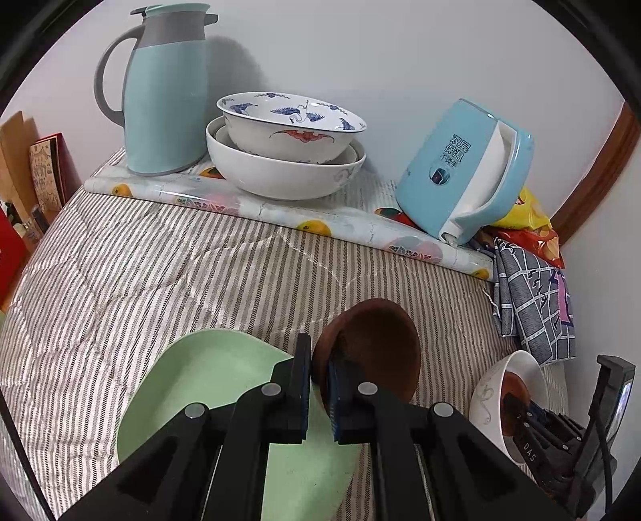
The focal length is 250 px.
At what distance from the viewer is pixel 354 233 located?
0.866 feet

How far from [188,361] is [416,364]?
14.5cm

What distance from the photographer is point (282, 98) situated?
28.8 cm

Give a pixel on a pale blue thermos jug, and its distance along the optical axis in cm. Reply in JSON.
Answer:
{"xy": [164, 92], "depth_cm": 17.9}

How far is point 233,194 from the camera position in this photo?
247 mm

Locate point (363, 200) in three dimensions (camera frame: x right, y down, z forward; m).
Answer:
(0.066, -0.112, 0.336)

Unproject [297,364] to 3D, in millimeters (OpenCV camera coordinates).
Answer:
(-8, 33, 92)

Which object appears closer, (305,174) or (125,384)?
(125,384)

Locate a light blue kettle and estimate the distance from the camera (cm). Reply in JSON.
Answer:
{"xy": [465, 172], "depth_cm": 24.2}

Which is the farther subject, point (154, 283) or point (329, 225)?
point (329, 225)

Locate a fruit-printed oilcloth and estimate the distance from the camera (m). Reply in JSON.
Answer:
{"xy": [281, 209], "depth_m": 0.253}

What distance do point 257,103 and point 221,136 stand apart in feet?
0.304

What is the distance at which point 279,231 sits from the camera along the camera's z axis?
0.262m

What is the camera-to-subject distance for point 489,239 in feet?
1.089

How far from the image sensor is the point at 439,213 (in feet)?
0.953

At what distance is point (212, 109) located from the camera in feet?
0.978

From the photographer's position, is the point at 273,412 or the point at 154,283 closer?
the point at 273,412

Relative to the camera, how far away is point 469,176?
0.241 m

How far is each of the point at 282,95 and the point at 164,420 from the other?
0.403 metres

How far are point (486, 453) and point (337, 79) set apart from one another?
416 millimetres
